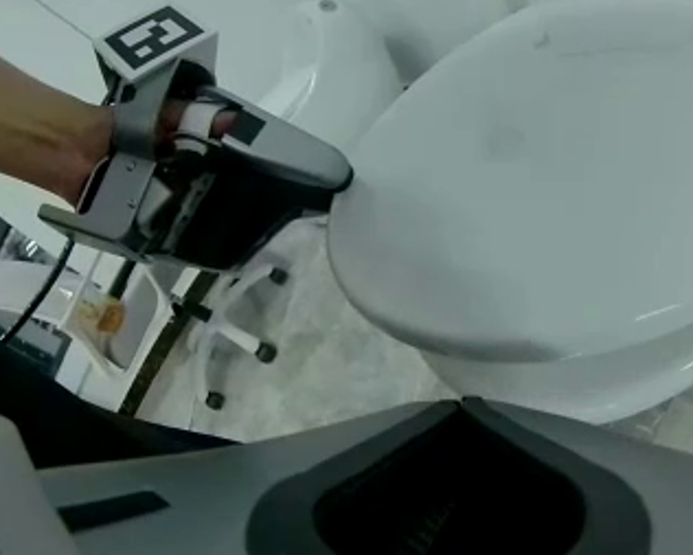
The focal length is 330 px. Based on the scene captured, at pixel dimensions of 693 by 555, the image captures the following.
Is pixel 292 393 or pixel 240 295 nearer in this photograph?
pixel 292 393

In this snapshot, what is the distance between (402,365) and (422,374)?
0.059 meters

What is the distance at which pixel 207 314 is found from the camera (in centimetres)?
123.2

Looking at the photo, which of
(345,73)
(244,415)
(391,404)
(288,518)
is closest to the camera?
(288,518)

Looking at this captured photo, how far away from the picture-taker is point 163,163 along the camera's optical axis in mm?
201

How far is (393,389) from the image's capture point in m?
0.731

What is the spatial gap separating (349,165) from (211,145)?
8.3 cm

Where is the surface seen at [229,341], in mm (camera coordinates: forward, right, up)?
(1356, -461, -247)

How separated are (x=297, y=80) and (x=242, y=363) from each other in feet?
3.134

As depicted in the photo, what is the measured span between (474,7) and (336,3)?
1.334 ft

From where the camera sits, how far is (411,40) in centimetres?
103.4

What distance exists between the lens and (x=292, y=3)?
127.0cm

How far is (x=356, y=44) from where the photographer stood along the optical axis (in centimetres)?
85.8

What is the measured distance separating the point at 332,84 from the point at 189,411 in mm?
1301

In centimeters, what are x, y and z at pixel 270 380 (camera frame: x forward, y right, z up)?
(105.6, -23.8, -31.2)

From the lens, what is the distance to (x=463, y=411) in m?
0.096

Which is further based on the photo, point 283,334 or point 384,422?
point 283,334

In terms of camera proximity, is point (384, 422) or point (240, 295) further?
point (240, 295)

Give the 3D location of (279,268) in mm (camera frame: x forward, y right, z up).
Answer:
(1292, -249, 31)

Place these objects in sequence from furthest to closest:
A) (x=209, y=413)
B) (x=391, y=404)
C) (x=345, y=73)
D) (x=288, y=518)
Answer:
(x=209, y=413) > (x=345, y=73) > (x=391, y=404) > (x=288, y=518)

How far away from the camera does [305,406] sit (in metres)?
0.900

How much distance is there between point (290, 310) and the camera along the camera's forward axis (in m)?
1.162

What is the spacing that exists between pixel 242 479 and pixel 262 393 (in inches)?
42.02
